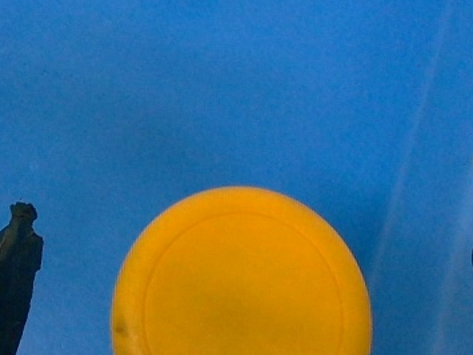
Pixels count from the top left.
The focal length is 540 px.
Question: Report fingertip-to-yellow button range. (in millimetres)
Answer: 26 millimetres

